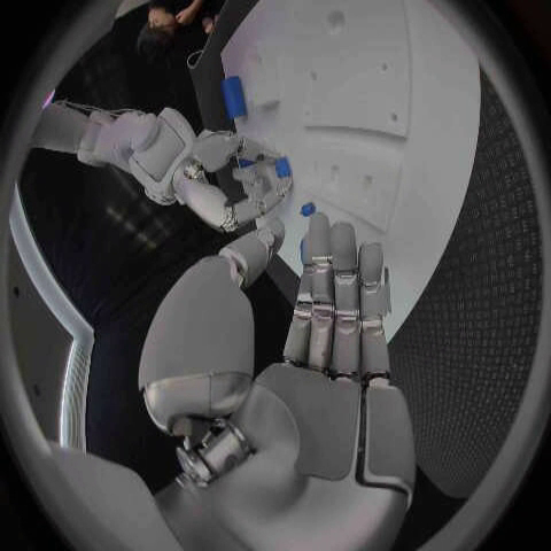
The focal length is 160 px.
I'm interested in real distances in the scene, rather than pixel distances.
Q1. Determine the distance from pixel [365, 210] to pixel [312, 142].
A1. approx. 83 mm

Q2. Find a small blue peg. Give the pixel, then the depth in mm.
A2. [308, 209], 185 mm

